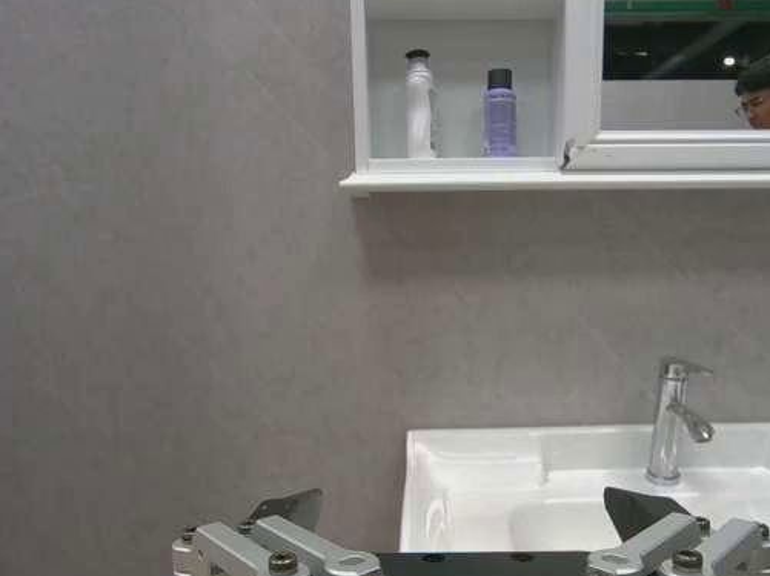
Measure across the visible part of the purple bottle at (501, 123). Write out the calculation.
Real span ≈ 11.6 cm
Edge pixels: (501, 69), (501, 155)
Apparent span = 155 - 69 = 86 px
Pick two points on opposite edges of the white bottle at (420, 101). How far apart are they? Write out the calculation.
Real span ≈ 14.9 cm
Edge pixels: (419, 49), (422, 157)
Apparent span = √((422 - 419)² + (157 - 49)²) = 108 px
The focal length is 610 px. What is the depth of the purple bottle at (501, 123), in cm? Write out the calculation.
Depth = focal length · real span / apparent span = 610 · 11.6 / 86 = 82.3 cm
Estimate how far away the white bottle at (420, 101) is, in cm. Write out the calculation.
Depth = focal length · real span / apparent span = 610 · 14.9 / 108 = 84.2 cm
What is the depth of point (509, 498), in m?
0.892
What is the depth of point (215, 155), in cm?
91.1
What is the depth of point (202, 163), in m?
0.912
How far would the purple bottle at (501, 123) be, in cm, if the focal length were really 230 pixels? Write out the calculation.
Depth = focal length · real span / apparent span = 230 · 11.6 / 86 = 31.0 cm
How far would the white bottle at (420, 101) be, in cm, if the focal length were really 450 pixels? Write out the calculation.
Depth = focal length · real span / apparent span = 450 · 14.9 / 108 = 62.1 cm
